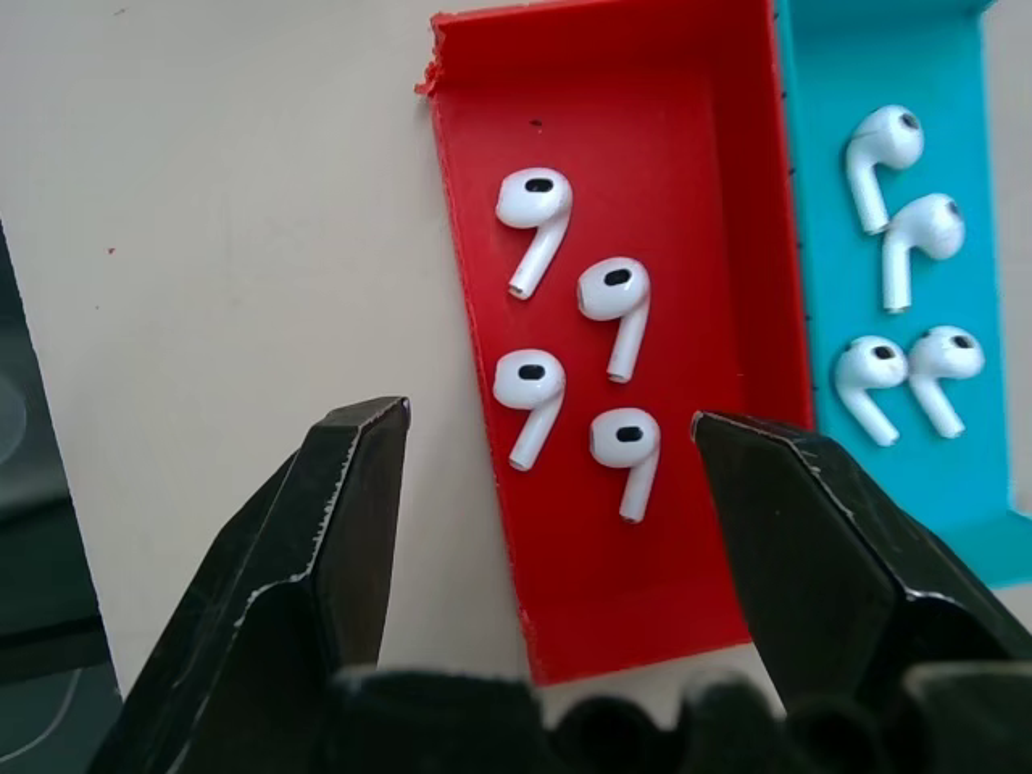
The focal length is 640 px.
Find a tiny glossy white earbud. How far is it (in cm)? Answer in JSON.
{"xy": [624, 434], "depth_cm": 16.3}
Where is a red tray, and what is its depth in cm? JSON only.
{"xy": [647, 97], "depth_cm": 15.9}
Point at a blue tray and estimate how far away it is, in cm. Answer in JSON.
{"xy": [923, 49], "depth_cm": 16.2}
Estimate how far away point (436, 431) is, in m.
0.167
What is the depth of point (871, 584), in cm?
6.2
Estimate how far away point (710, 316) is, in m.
0.165
